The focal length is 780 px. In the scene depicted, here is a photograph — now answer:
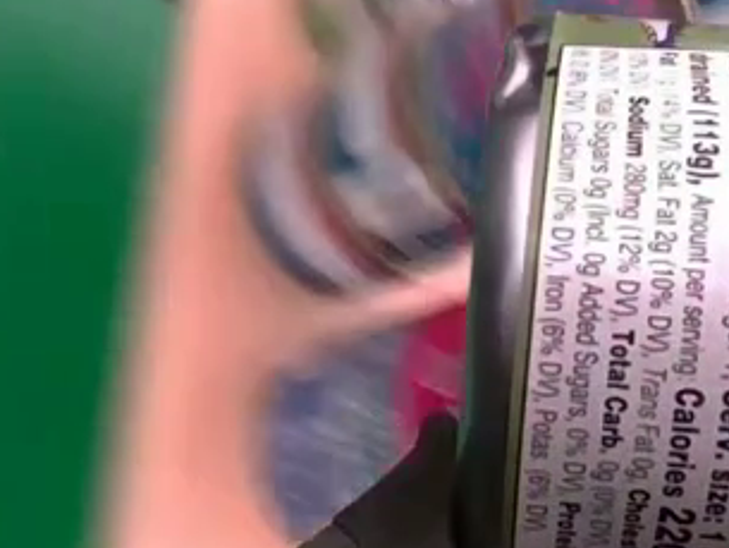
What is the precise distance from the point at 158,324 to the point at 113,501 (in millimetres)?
54

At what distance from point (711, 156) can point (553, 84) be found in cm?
1.8

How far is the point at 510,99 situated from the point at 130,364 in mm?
184

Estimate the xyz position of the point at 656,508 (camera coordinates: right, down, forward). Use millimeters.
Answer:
(29, 23, 72)

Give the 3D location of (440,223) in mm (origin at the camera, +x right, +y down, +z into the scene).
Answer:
(24, -15, 241)

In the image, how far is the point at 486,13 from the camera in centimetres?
21.7

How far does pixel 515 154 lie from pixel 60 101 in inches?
8.08

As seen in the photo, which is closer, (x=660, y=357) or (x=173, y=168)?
(x=660, y=357)

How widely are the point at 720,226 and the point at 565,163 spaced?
1.6cm

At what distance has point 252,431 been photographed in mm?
251

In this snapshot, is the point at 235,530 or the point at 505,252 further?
the point at 235,530

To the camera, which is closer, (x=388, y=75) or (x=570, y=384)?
(x=570, y=384)

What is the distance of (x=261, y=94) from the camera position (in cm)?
30.6

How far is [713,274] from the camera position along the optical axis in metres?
0.069

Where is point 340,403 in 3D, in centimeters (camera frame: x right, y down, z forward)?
(-0.6, 3.9, 23.7)

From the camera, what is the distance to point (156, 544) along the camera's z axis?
8.65 inches

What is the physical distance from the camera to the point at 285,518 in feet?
0.821

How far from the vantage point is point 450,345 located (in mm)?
215

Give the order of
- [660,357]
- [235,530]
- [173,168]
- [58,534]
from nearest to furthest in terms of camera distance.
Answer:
1. [660,357]
2. [58,534]
3. [235,530]
4. [173,168]

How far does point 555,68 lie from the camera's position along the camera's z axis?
0.271 ft

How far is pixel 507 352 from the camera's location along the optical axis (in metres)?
0.074

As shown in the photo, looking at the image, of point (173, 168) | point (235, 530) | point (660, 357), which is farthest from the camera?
point (173, 168)

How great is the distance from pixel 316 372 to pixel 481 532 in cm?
17.6
